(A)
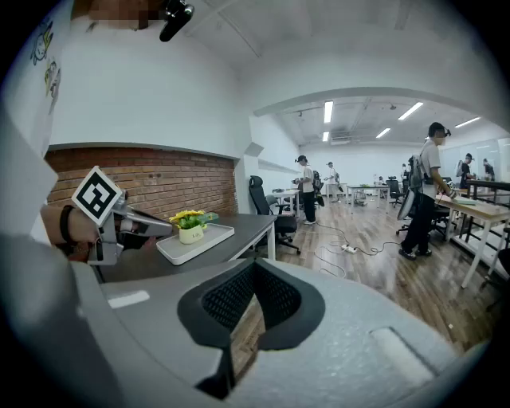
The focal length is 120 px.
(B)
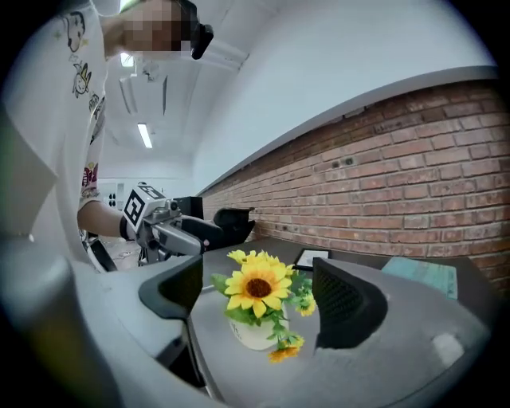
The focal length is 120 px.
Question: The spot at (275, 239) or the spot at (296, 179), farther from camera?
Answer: The spot at (275, 239) is deeper.

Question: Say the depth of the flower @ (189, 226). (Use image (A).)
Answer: Estimated at 0.56 meters.

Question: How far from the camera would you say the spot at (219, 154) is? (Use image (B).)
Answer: About 1.51 meters.

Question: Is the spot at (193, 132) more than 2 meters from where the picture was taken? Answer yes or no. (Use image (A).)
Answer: no

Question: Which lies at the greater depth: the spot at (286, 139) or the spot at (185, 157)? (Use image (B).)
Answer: Probably the spot at (185, 157).

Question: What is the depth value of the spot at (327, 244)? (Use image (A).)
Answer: The depth is 1.66 meters.

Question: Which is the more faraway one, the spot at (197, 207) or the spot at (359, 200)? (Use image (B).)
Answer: the spot at (197, 207)

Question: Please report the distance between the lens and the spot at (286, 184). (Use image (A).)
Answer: 3.86 meters or so.

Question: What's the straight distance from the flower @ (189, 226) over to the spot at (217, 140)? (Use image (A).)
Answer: Roughly 1.07 meters.

